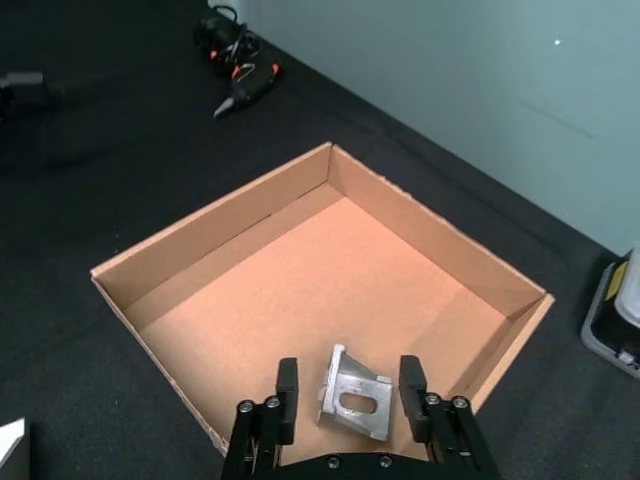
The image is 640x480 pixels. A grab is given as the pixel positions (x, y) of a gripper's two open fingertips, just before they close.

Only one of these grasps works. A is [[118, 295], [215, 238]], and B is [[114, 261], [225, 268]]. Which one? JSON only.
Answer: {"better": "B", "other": "too_narrow"}

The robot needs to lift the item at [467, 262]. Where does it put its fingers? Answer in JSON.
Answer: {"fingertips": [[465, 369], [495, 395]]}

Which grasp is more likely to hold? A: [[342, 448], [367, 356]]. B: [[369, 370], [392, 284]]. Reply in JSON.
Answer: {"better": "A", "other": "finger_hits_object"}

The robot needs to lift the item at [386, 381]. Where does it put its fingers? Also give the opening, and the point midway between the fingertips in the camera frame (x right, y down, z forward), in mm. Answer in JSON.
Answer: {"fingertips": [[305, 453], [380, 348]], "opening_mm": 75, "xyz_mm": [15, 89, 224]}

